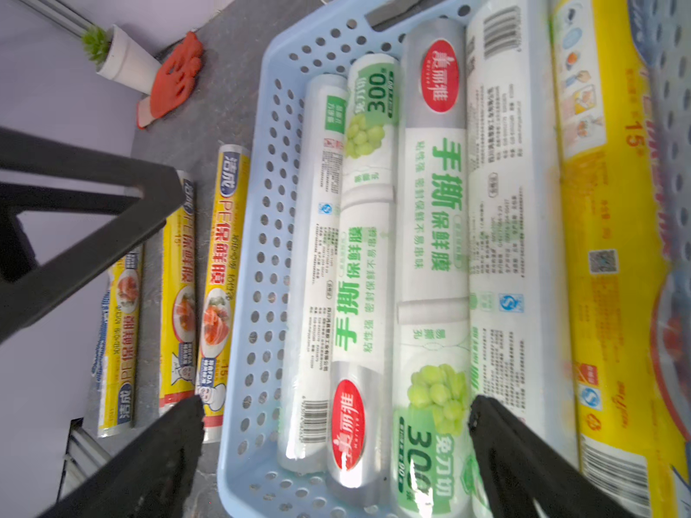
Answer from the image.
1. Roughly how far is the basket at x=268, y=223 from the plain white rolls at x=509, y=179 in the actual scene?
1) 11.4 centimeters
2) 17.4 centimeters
2) 17.4 centimeters
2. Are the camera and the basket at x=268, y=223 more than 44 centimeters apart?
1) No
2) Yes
1) No
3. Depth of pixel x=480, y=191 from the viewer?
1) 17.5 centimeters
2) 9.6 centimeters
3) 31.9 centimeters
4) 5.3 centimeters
1) 17.5 centimeters
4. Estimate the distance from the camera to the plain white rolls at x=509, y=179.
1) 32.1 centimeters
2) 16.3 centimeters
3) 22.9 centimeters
2) 16.3 centimeters
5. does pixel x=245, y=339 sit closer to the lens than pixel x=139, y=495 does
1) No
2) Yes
1) No
